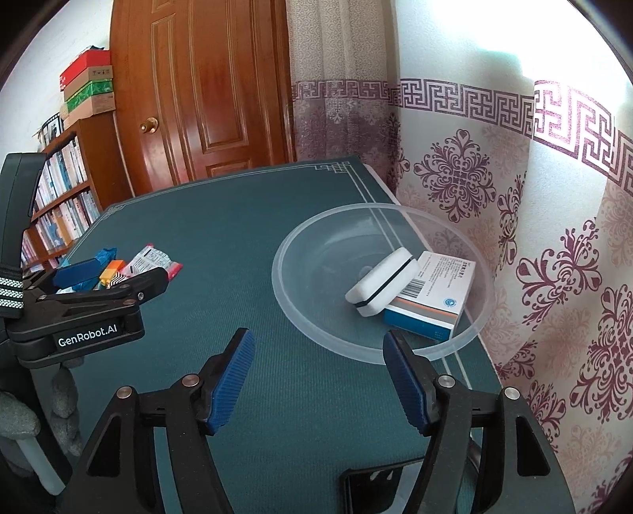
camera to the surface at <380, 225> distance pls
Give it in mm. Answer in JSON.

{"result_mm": 317}

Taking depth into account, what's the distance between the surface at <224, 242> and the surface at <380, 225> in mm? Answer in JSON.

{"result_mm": 222}

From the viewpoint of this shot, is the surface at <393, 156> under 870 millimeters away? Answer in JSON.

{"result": true}

